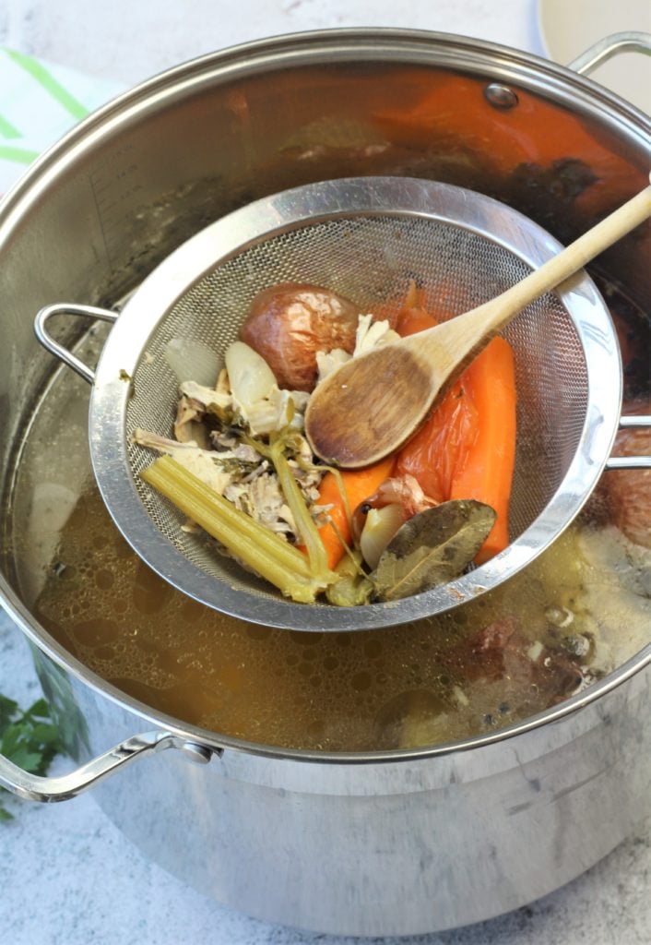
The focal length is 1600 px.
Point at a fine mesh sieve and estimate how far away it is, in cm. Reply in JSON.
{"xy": [366, 272], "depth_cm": 68.4}
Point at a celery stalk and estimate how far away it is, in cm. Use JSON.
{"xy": [235, 530], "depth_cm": 59.8}
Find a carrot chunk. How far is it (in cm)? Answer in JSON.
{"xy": [353, 497], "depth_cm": 61.8}
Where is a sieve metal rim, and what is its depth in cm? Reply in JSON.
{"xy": [278, 223], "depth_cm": 66.1}
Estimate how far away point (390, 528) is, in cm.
59.5
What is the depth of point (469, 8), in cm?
82.1
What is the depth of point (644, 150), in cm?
62.9
